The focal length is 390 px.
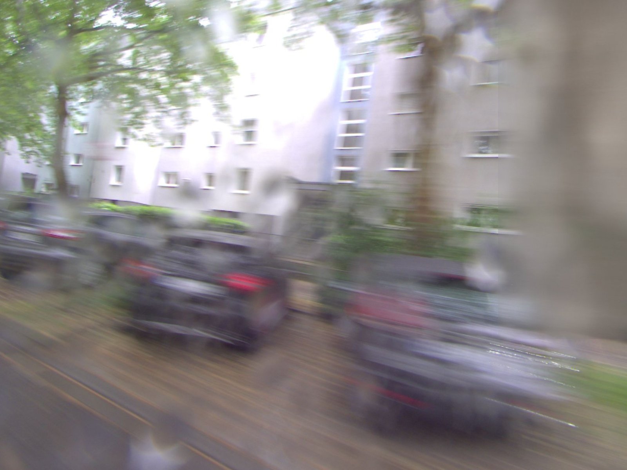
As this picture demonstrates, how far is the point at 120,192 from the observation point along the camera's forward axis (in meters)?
28.9

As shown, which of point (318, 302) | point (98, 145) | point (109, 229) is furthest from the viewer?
point (109, 229)

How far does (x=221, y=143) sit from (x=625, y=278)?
807 inches

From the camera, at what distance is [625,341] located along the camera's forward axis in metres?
9.20

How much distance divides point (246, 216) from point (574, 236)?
15.7 m

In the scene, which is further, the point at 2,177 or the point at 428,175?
the point at 2,177

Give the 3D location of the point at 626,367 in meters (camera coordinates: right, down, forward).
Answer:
(5.50, 2.25, 6.46)

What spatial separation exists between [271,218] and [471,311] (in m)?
18.4

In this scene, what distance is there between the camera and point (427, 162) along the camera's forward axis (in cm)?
688

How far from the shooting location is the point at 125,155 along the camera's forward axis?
29.0m

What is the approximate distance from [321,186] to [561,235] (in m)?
10.7

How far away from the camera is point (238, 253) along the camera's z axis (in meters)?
4.54

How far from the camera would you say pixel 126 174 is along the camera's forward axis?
28701 millimetres

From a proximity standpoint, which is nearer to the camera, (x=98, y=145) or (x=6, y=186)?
(x=98, y=145)

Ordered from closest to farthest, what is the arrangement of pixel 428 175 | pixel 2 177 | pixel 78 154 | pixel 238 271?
pixel 238 271
pixel 428 175
pixel 78 154
pixel 2 177

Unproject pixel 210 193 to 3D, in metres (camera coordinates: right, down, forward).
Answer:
(-6.72, -2.60, 25.88)

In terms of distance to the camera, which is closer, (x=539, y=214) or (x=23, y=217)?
(x=23, y=217)

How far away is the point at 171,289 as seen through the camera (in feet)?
14.6

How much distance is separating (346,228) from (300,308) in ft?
6.96

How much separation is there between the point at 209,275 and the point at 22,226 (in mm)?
4792

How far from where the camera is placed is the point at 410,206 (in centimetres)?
707

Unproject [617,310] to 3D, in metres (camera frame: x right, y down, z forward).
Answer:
(9.65, 2.30, 11.72)

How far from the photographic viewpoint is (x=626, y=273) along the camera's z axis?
38.4 ft
